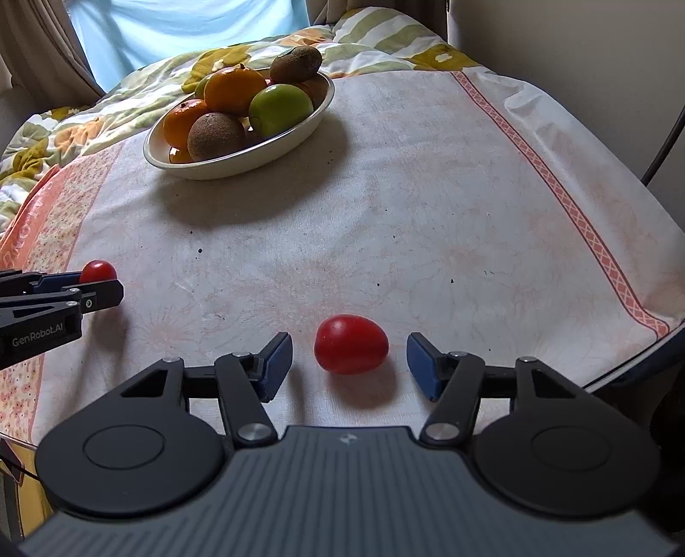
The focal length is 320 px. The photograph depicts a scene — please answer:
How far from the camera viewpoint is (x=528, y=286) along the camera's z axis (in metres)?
0.18

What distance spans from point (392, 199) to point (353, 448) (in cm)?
19.7

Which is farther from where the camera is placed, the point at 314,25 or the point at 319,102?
the point at 314,25

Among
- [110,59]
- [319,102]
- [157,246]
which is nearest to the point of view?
[157,246]

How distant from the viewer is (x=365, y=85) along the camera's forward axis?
1.135ft

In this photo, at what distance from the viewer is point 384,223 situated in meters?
0.22

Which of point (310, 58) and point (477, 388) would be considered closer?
point (477, 388)

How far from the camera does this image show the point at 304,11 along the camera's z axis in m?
1.13

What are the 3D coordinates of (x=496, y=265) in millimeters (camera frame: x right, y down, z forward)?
(97, 1, 190)

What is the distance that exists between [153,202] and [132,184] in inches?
2.53

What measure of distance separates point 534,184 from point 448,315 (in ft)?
0.49

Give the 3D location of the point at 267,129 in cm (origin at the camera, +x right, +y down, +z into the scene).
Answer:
(-6.6, -11.2, 24.4)

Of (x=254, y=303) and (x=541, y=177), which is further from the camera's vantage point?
(x=541, y=177)

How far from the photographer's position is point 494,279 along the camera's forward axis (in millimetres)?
184

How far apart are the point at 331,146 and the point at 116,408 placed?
26.2 cm

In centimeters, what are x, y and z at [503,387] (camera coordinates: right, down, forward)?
(4.7, 3.7, 8.3)

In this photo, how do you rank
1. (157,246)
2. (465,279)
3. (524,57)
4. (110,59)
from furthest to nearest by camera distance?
(110,59) > (524,57) > (157,246) > (465,279)

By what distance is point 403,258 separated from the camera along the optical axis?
0.653 feet

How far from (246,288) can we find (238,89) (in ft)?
0.60

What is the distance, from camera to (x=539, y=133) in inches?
10.34

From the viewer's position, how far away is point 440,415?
6.3 cm

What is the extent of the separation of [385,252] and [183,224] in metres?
0.16

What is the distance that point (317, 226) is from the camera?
220 mm
